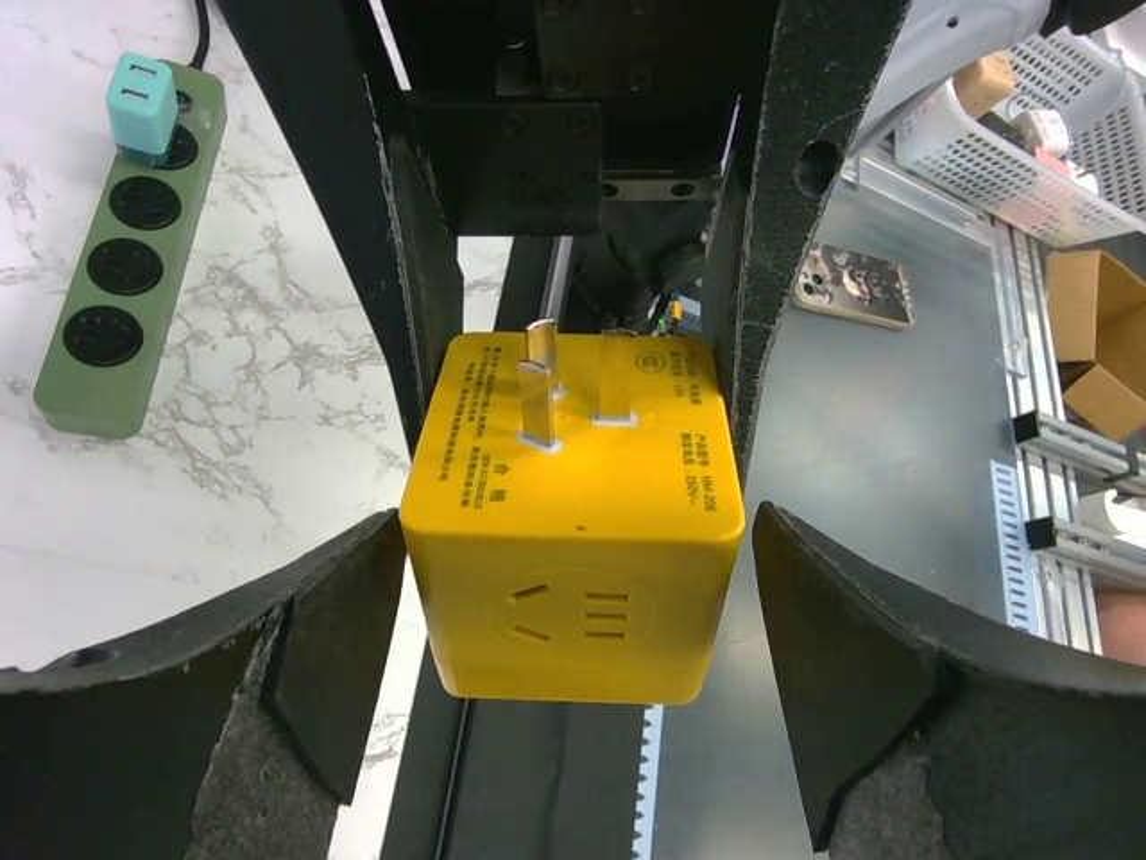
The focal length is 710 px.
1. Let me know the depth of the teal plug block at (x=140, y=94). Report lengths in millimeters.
~384 millimeters.
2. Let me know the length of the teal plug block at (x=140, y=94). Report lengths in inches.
~2.2 inches.
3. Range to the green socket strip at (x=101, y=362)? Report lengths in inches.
~14.7 inches.
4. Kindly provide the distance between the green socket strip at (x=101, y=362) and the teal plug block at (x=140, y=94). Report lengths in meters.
~0.151 meters.
